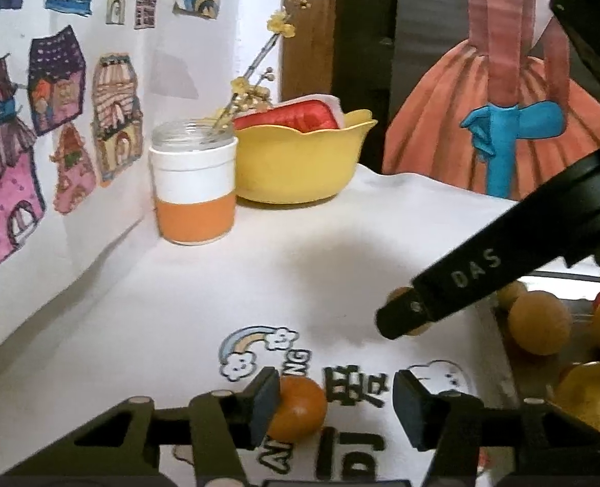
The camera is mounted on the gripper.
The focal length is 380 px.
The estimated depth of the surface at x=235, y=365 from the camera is 0.213m.
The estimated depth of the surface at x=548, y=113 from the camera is 0.679m.
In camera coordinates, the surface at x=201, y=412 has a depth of 0.086m.
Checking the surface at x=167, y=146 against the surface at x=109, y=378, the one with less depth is the surface at x=109, y=378.
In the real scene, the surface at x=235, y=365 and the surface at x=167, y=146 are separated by 0.201m, point to point.
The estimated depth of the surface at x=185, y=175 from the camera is 0.319m.
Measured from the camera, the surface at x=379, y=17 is 0.656m away.
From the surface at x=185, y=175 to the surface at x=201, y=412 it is 0.265m.
